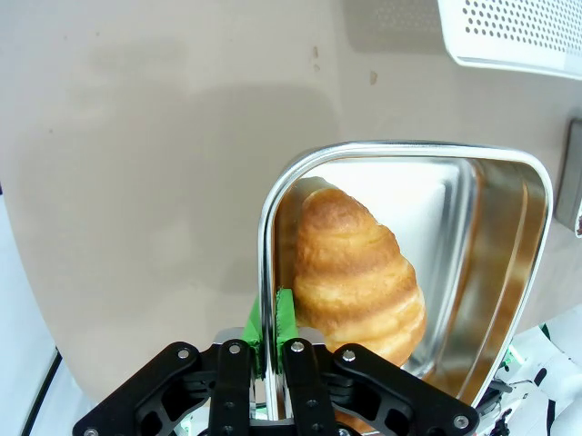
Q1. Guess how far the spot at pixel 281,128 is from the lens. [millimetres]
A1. 282

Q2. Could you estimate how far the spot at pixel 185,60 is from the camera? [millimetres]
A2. 245

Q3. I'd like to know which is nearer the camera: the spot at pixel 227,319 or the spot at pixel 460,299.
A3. spot at pixel 460,299

